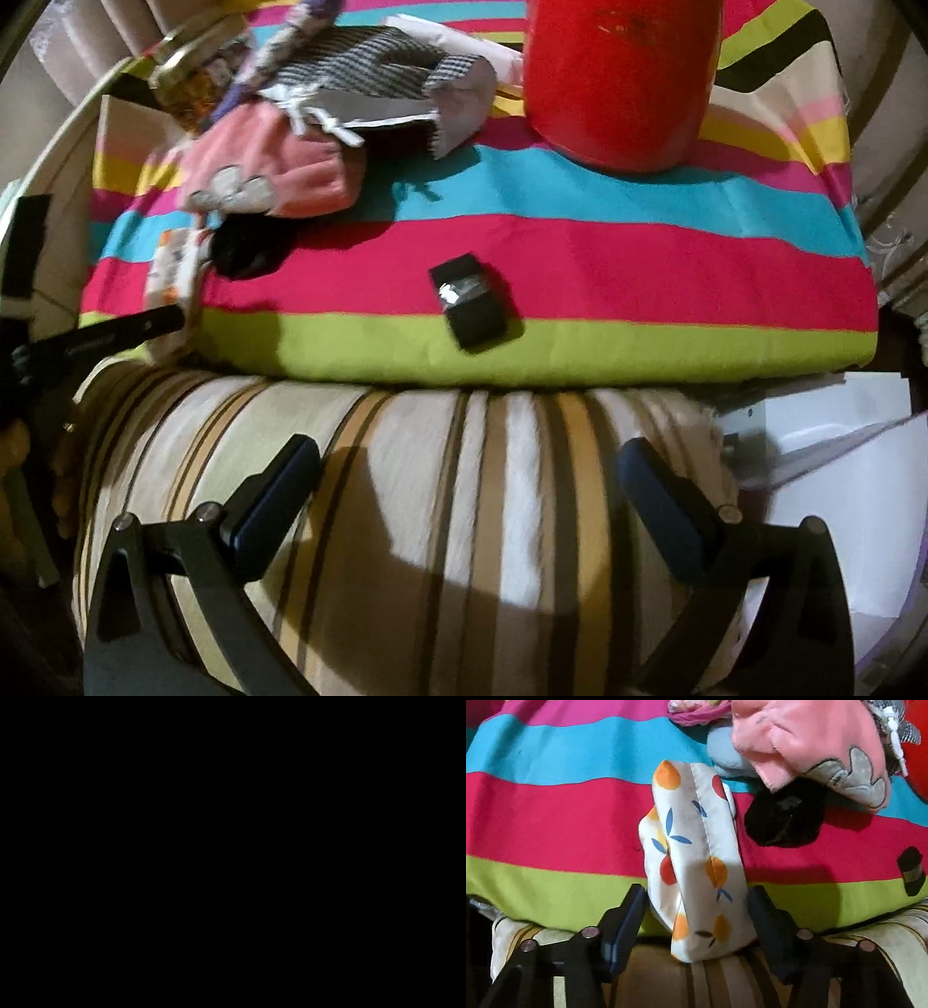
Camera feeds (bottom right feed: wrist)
How far does the striped desk at [546, 810] lie from the point of view of this shot? A rough figure will do. Tell me briefly.
5 inches or so.
width of the fruit-print pouch at [696, 854]? A rough figure will do. Answer in a sentence.
I'd put it at 2 inches.
How much distance separates the camera from the fruit-print pouch at [696, 854]? A rough figure will do. Answer in a sentence.
The fruit-print pouch at [696, 854] sits about 4 inches away.
